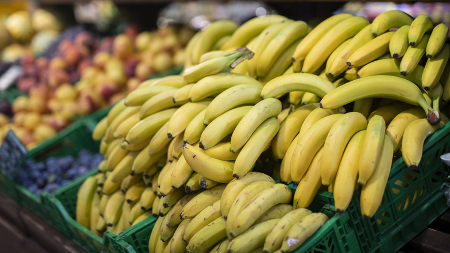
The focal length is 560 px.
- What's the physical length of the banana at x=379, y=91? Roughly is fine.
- 7 inches
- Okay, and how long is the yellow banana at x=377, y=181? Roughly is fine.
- 7 inches
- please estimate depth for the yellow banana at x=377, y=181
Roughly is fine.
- 33 inches
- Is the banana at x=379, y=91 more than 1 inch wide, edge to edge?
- yes
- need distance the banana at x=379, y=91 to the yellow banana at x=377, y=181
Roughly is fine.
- 6 inches
